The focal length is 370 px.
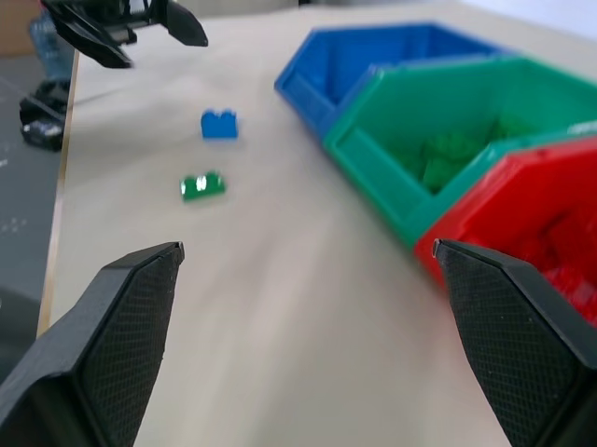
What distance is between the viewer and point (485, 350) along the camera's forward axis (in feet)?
0.257

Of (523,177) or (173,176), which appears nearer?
(523,177)

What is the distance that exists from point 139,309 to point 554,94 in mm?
330

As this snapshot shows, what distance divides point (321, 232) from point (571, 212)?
14.6 cm

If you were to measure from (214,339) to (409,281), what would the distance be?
115 mm

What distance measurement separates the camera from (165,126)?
14.60 inches

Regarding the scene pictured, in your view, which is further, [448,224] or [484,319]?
[448,224]

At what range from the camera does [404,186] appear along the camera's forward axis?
22.5cm

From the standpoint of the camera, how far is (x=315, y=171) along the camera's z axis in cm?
30.7

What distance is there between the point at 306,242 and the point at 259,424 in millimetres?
115

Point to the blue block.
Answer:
(220,124)

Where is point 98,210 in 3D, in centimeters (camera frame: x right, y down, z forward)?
(-14.4, -0.8, 27.2)

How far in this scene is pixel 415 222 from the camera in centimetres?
21.3

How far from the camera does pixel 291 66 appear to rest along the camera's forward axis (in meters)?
0.354

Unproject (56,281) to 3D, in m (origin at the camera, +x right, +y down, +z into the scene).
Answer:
(-0.142, 0.036, 0.220)

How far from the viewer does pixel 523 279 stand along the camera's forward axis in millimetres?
71

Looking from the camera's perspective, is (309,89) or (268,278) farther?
(309,89)

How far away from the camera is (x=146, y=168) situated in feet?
1.037
